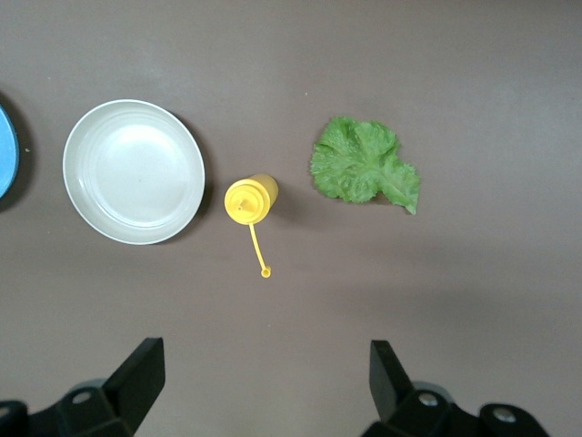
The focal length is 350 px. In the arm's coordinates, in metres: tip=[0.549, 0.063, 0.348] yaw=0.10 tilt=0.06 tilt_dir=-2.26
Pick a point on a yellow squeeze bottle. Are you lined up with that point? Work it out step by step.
Yellow squeeze bottle: at (249, 199)
Going straight down, the gripper lands at: (294, 222)
Gap right in the picture: about -0.039 m
Gap up in the picture: about 0.049 m
Picture right, in the arm's axes = (cos(yaw), sin(yaw)) = (cos(0.10), sin(0.10)) = (0.995, 0.100)
Picture up, in the arm's axes = (-sin(yaw), cos(yaw)) = (-0.100, 0.995)
Move = gap right * picture right + gap up * picture up = -0.039 * (0.995, 0.100) + 0.049 * (-0.100, 0.995) = (-0.044, 0.045) m
Target = tip + move = (0.549, 0.063) + (-0.044, 0.045) = (0.505, 0.108) m
Distance to move = sqrt((-0.044)^2 + 0.045^2) = 0.063 m
Lined up (within 0.02 m)? 0.063 >= 0.02, so no
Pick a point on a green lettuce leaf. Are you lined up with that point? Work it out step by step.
Green lettuce leaf: at (356, 164)
Going straight down, the gripper lands at: (294, 222)
Gap right in the picture: about 0.087 m
Gap up in the picture: about 0.082 m
Picture right, in the arm's axes = (cos(yaw), sin(yaw)) = (cos(0.10), sin(0.10)) = (0.995, 0.100)
Picture up, in the arm's axes = (-sin(yaw), cos(yaw)) = (-0.100, 0.995)
Move = gap right * picture right + gap up * picture up = 0.087 * (0.995, 0.100) + 0.082 * (-0.100, 0.995) = (0.078, 0.090) m
Target = tip + move = (0.549, 0.063) + (0.078, 0.090) = (0.627, 0.153) m
Distance to move = sqrt(0.078^2 + 0.090^2) = 0.119 m
Lined up (within 0.02 m)? 0.119 >= 0.02, so no
